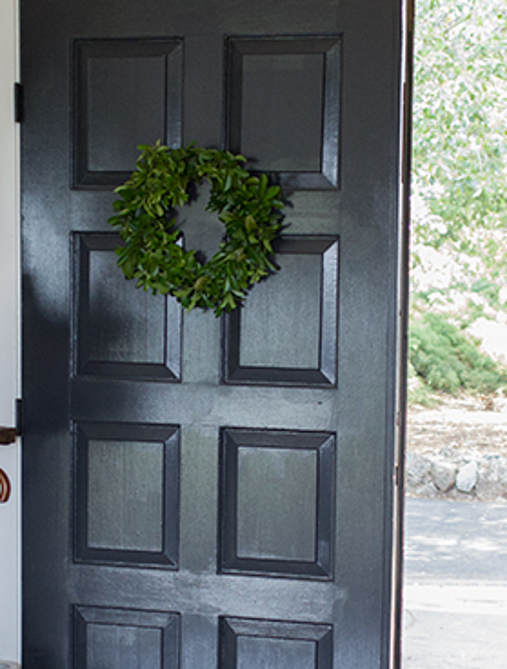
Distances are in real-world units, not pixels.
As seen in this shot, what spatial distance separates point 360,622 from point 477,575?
4628 millimetres

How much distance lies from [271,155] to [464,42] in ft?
18.6

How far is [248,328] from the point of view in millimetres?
3778

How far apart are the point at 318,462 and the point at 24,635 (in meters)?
0.92

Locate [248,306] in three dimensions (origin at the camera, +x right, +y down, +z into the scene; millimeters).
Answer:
(-13, -68, 3776)

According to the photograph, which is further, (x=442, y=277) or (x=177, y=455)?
(x=442, y=277)

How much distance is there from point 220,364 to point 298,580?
57 centimetres

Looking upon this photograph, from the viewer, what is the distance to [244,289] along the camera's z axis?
372 cm

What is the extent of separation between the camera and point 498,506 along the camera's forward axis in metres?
9.66

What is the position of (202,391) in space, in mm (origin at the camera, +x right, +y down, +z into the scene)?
(-126, 143, 3808)

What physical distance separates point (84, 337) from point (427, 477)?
6342 millimetres

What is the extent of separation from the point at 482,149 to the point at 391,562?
604 centimetres

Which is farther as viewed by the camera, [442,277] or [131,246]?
[442,277]

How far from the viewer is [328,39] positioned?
372 cm

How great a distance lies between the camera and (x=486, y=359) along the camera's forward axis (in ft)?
33.8

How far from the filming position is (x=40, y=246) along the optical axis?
12.9 feet

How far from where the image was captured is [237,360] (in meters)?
3.79

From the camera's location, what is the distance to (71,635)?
3930 millimetres

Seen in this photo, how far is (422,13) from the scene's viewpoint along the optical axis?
9.16 metres

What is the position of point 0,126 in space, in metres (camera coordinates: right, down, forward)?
(-0.64, -0.53, 3.95)
